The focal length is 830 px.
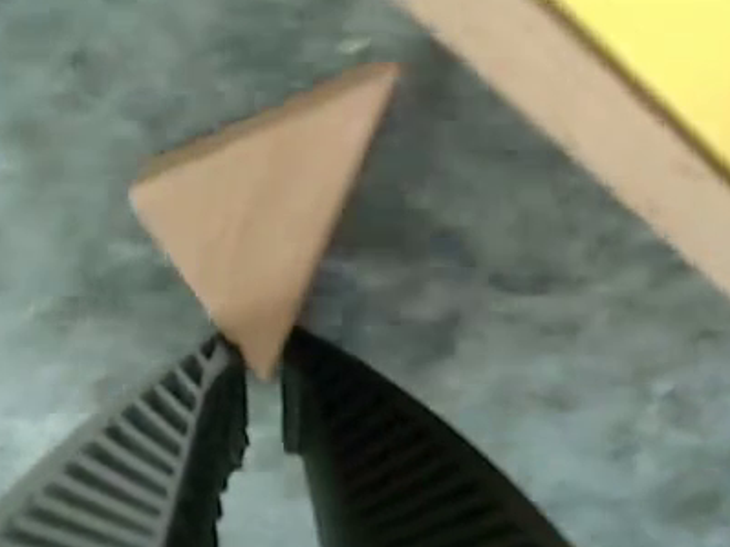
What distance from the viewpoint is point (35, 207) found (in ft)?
0.349

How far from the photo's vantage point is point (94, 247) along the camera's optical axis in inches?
4.29

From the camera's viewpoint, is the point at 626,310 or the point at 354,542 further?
the point at 626,310

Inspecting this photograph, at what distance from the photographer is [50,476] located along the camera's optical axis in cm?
9.1

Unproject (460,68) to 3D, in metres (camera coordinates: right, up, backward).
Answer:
(0.011, 0.024, -0.099)

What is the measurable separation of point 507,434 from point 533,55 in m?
0.057

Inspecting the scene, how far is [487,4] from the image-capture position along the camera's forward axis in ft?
0.292

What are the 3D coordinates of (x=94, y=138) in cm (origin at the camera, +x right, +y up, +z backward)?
(-3.4, 1.7, -10.2)

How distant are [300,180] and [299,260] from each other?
1.1cm

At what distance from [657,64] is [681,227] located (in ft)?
0.067

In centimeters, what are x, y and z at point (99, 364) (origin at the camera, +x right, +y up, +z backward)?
(-3.8, -1.3, -11.8)

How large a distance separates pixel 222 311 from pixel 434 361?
0.031 meters

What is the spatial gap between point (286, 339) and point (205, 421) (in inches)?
0.67

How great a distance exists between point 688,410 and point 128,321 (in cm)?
8.0

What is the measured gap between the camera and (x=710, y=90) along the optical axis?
0.096m

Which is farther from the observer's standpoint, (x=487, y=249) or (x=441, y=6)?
(x=487, y=249)

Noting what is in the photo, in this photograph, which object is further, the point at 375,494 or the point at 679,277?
the point at 679,277

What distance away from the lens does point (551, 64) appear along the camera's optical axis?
9.3 centimetres

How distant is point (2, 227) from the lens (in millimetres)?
108

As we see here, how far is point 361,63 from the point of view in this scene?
0.098 m

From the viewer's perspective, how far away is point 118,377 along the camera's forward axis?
11.9 centimetres
